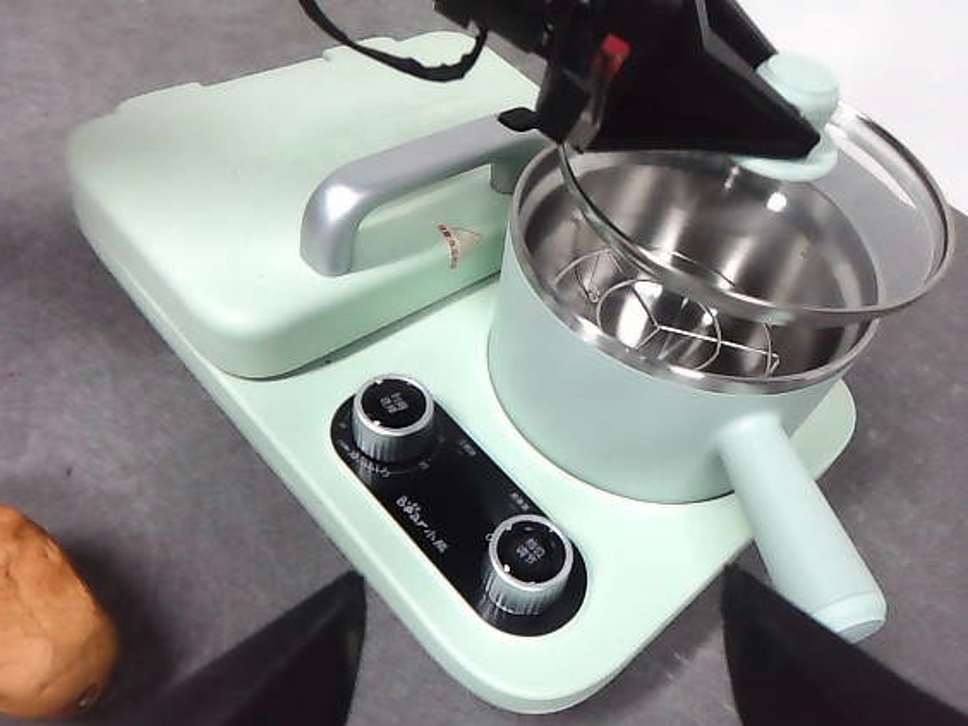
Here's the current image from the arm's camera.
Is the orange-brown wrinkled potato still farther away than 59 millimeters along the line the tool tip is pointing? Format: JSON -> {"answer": true}
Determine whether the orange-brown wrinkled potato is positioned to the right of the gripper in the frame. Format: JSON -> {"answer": false}
